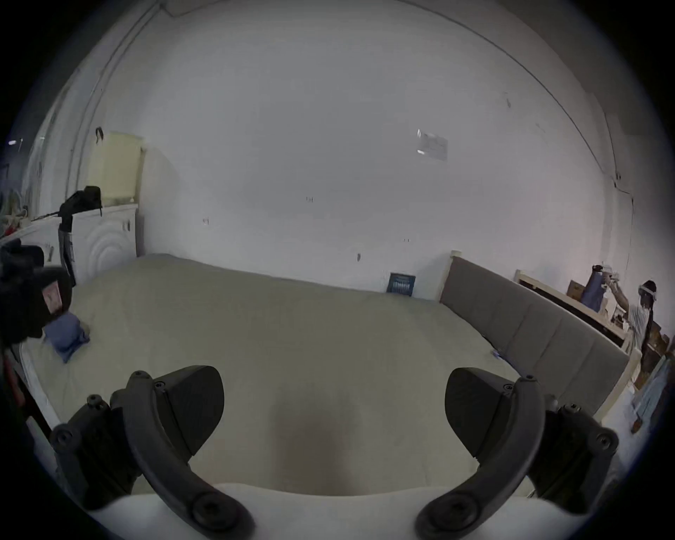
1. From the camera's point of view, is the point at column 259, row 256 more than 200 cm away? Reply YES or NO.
NO
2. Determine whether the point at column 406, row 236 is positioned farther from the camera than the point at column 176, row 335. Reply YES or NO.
YES
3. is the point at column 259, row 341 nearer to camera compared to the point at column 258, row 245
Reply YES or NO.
YES
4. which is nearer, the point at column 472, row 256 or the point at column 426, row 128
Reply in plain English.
The point at column 426, row 128 is closest.
